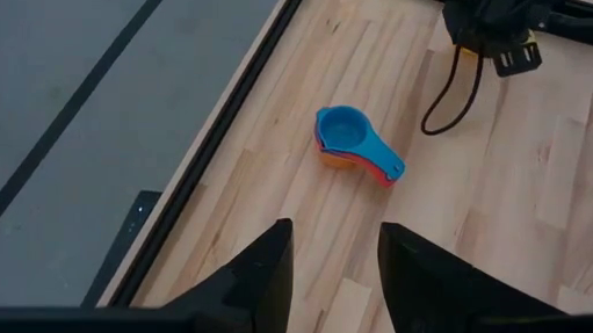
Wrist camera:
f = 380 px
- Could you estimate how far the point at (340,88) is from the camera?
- 631 mm.
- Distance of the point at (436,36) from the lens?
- It's roughly 667 mm from the lens.
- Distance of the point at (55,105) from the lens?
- About 1644 mm from the camera.
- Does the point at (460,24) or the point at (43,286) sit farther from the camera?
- Farther: the point at (43,286)
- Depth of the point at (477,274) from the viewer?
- It's about 70 mm away.
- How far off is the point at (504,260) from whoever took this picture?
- Approximately 506 mm.
